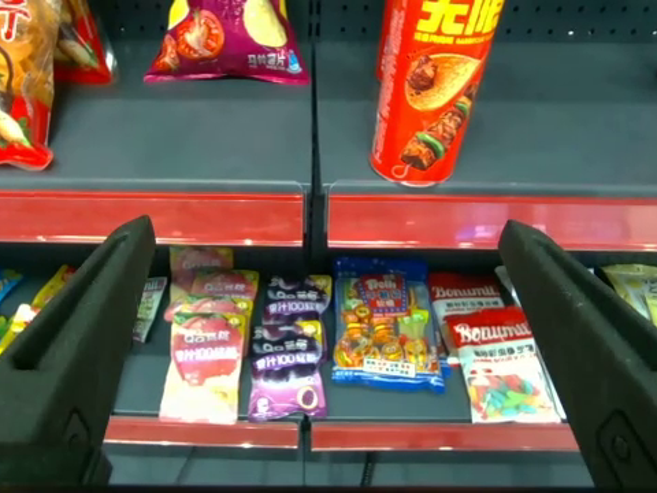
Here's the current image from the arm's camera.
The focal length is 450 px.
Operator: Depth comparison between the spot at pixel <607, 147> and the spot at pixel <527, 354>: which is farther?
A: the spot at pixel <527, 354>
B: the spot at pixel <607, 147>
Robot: A
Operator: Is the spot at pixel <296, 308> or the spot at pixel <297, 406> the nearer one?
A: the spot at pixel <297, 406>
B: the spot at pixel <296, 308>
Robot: A
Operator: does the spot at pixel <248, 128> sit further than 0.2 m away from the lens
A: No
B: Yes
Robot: B
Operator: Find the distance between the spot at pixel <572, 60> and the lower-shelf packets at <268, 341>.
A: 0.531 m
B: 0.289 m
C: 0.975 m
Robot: A
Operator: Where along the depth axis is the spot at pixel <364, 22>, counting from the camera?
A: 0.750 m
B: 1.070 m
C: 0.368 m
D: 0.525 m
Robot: D
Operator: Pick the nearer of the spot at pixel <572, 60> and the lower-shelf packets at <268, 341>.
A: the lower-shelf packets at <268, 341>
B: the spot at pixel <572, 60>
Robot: B
